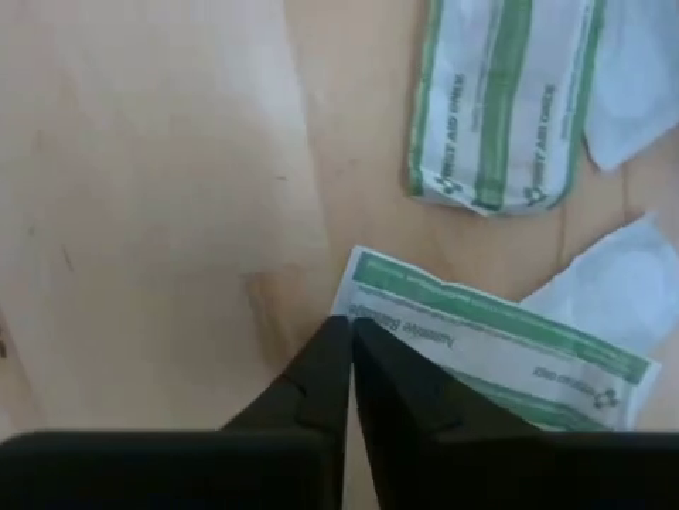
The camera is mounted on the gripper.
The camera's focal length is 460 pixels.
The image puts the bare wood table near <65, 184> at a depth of 8 cm.
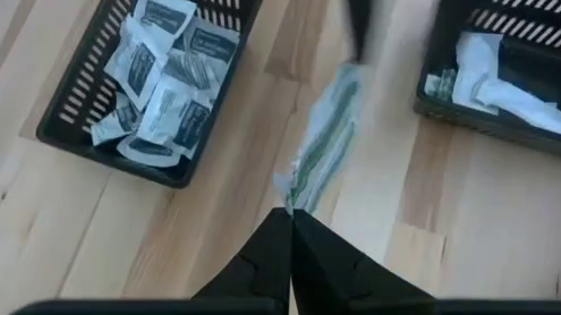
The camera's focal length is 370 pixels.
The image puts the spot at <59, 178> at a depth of 28 cm.
